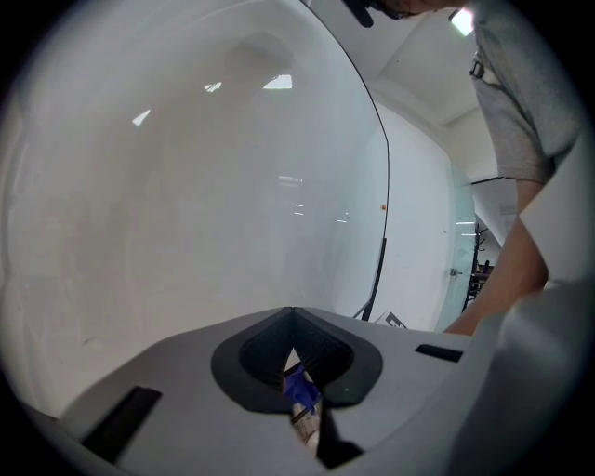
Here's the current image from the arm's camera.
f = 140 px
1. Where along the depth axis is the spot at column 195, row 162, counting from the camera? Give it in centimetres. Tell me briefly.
The spot at column 195, row 162 has a depth from the camera of 8.1 centimetres.
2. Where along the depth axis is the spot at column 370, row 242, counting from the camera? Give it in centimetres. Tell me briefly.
The spot at column 370, row 242 has a depth from the camera of 47.0 centimetres.
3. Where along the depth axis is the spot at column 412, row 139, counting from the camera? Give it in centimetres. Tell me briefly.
The spot at column 412, row 139 has a depth from the camera of 99.6 centimetres.
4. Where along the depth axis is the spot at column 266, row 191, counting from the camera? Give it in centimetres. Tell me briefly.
The spot at column 266, row 191 has a depth from the camera of 13.3 centimetres.
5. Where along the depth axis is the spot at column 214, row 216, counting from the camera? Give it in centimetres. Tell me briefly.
The spot at column 214, row 216 has a depth from the camera of 9.9 centimetres.
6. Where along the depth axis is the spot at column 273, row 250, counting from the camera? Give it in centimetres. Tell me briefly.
The spot at column 273, row 250 has a depth from the camera of 15.1 centimetres.
